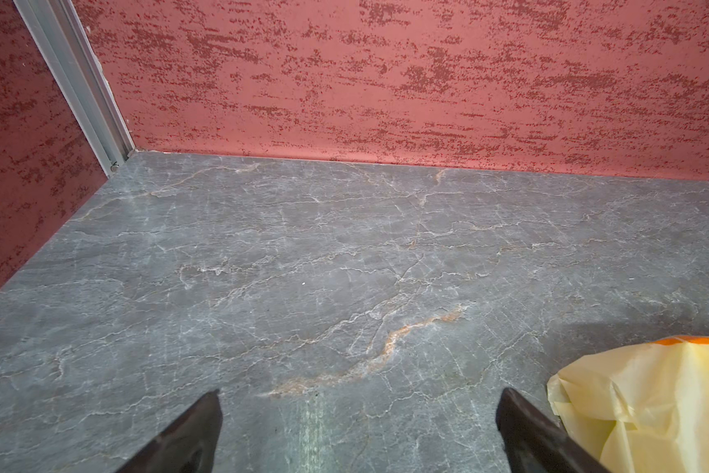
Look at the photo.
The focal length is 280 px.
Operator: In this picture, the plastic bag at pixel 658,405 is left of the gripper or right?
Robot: Right
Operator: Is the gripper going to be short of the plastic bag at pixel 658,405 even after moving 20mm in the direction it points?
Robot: Yes
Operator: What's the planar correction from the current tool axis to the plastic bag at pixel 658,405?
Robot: 158mm right and 48mm down
